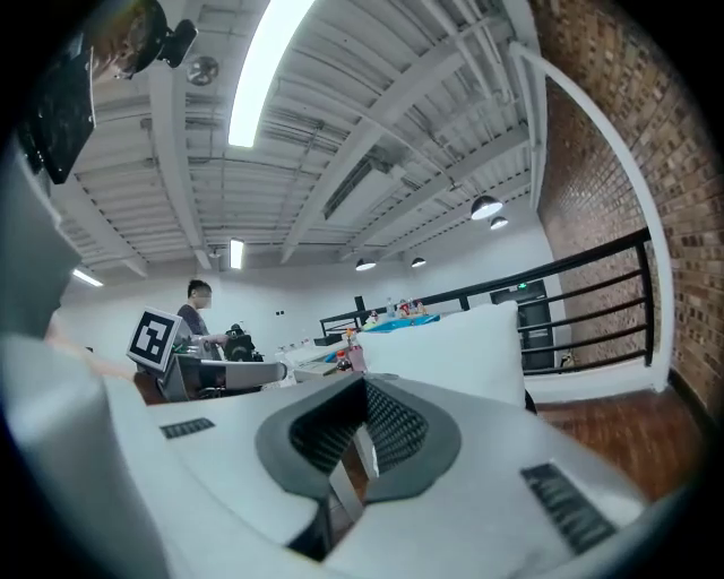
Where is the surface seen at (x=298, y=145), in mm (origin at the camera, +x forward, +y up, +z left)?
(1621, 1661, 766)

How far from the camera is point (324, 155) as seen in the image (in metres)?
1.898

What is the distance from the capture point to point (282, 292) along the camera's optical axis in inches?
172.28

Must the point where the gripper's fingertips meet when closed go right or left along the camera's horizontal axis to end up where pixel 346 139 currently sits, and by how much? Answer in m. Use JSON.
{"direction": "left", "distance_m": 0.184}

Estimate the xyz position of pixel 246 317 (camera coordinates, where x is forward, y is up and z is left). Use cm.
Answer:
(368.3, -79.4, 286.1)

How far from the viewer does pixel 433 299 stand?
58.29 inches

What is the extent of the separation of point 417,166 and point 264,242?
3624 mm

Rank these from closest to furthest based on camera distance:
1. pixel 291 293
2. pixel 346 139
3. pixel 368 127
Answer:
pixel 368 127, pixel 346 139, pixel 291 293

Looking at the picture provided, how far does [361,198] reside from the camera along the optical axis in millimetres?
2562

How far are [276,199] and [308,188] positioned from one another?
0.564 meters

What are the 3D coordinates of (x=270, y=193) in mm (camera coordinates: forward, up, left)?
(2284, 1416, 1423)

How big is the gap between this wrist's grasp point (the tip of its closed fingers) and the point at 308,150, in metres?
2.445

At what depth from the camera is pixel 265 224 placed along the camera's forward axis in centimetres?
300.3

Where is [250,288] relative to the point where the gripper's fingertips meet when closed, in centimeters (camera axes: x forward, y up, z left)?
(376.8, -4.9, 283.0)

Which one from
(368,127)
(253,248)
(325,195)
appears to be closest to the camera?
(368,127)

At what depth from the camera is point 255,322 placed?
3792 millimetres

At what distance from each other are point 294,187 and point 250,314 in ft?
10.458

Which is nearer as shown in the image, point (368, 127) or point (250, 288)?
point (368, 127)

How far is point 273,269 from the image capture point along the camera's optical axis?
14.156 feet

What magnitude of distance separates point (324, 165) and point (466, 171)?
7.711 feet

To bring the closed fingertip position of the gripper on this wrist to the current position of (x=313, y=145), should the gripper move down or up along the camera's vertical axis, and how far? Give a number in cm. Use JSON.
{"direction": "up", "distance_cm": 175.4}

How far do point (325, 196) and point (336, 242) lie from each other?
263.8 centimetres

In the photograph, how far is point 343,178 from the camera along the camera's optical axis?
6.656 feet

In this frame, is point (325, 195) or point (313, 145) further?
point (325, 195)

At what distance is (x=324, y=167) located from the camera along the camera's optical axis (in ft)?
6.944

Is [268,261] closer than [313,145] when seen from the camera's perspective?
No

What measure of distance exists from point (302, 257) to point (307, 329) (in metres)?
2.124
